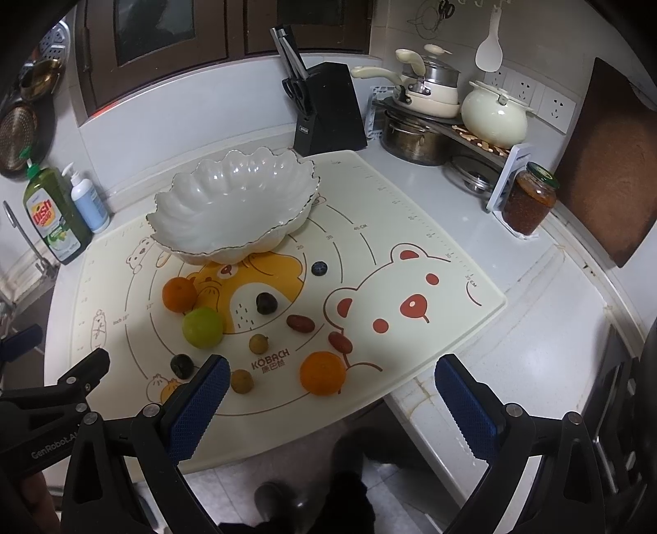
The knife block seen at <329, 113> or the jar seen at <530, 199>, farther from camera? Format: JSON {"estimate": "knife block"}
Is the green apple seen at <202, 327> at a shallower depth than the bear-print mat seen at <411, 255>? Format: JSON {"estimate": true}
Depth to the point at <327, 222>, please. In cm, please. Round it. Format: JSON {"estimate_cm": 40}
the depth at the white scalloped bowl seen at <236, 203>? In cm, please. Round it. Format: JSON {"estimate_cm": 42}
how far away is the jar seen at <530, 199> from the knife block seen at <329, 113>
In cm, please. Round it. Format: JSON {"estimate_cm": 45}
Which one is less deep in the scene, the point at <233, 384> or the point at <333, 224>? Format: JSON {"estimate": "point at <233, 384>"}
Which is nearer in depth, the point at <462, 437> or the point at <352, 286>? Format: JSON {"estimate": "point at <462, 437>"}
